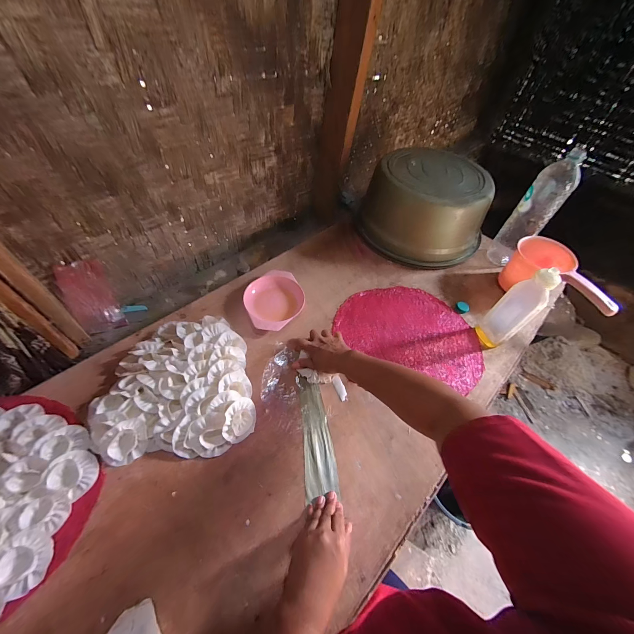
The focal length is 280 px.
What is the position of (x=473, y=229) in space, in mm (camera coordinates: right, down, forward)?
(459, -257, 825)

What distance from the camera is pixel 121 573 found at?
393 millimetres

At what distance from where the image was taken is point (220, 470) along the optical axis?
482 mm

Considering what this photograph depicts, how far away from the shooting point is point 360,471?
50.0 cm

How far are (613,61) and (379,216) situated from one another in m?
1.449

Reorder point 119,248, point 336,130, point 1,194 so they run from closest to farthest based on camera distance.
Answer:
point 1,194, point 119,248, point 336,130

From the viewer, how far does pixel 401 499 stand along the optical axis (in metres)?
0.479

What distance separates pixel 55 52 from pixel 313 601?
841mm

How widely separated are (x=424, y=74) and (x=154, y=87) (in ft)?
3.072

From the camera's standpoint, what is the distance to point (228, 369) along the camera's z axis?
1.839 feet

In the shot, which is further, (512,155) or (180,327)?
(512,155)

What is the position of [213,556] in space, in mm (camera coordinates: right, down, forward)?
(-151, 350, 412)

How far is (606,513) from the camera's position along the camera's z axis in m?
0.172

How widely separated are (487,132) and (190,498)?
2188mm

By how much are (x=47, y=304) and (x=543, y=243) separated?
3.897 feet

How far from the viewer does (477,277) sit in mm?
829

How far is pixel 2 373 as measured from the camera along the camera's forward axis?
500 mm

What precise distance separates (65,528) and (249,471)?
0.271 m

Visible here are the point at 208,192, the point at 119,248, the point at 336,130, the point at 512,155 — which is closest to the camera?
the point at 119,248

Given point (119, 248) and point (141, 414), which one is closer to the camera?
point (141, 414)

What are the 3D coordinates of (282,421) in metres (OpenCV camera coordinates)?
(-0.065, 0.199, 0.536)

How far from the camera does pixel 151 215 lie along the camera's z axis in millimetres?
682

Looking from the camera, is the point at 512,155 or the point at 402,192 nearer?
the point at 402,192
